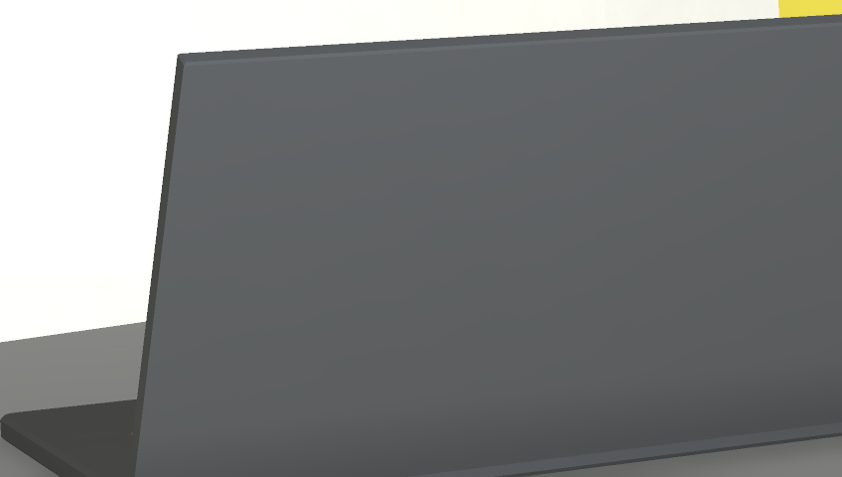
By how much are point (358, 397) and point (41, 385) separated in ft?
1.327

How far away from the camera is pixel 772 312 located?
44.58 inches

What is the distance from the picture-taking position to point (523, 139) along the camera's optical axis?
40.41 inches

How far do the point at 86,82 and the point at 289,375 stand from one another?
2671mm

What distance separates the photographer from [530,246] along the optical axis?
1060mm

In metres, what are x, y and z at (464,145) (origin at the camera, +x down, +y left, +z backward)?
(-0.036, -0.017, -1.017)

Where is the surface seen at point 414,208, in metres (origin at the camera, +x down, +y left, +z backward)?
(-0.012, 0.002, -1.027)

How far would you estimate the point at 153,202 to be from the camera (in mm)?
3786

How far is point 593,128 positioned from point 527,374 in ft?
0.397

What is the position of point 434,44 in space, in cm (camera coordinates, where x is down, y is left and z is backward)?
(-7.2, -0.5, -98.8)

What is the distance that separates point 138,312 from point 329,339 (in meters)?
2.746

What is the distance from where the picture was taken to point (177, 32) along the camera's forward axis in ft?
12.501

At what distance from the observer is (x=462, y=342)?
3.535 ft

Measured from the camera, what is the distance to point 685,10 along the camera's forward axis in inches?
188.59

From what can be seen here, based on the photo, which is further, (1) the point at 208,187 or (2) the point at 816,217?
(2) the point at 816,217

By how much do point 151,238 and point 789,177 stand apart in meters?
2.750

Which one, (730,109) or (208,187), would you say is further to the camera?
(730,109)

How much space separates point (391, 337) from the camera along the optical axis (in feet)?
3.485

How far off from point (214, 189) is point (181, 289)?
4.6cm

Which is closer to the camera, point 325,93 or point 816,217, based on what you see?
point 325,93

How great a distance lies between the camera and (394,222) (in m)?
1.027
